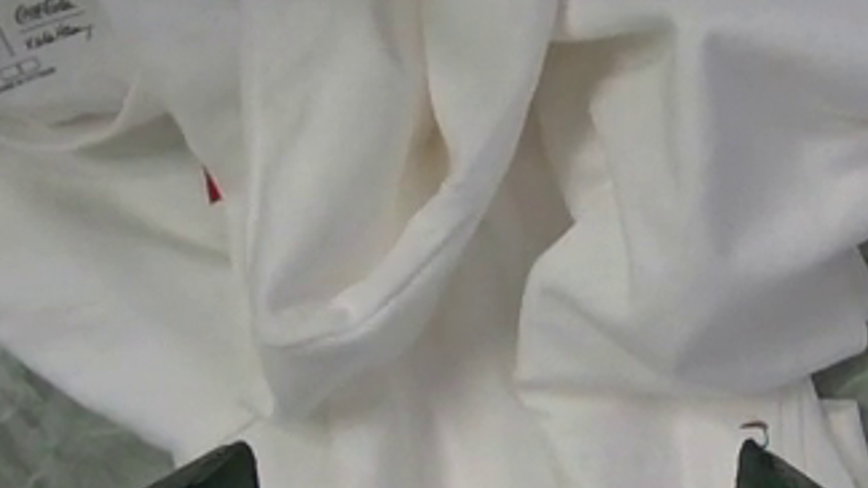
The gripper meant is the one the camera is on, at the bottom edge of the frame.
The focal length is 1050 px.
Looking at the image, is the white cloth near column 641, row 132 situated on the gripper's left or right? -> right
What's the remaining forward stroke to the white cloth, in cm? Leave out the unit. -> 9.8
